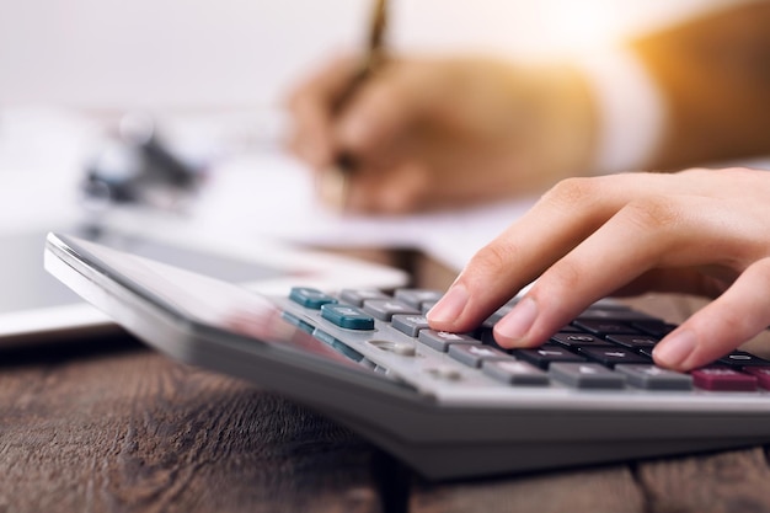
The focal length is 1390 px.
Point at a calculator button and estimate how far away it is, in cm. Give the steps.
Location: (587, 375)
Edges: (549, 369), (625, 381)
Size in the image = sqrt((625 - 549)**2 + (381 - 369)**2) = 77 px
True size ~ 1.8 cm
Distance = focal length * true size / size in the image = 1390 * 1.8 / 77 = 32.5 cm
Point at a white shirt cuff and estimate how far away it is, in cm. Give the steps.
Location: (624, 110)
Edges: (615, 48), (631, 170)
Size in the image = sqrt((631 - 615)**2 + (170 - 48)**2) = 123 px
True size ~ 6.0 cm
Distance = focal length * true size / size in the image = 1390 * 6.0 / 123 = 67.8 cm
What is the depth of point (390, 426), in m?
0.305
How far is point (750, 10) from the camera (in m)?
0.706
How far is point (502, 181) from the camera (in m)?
0.638
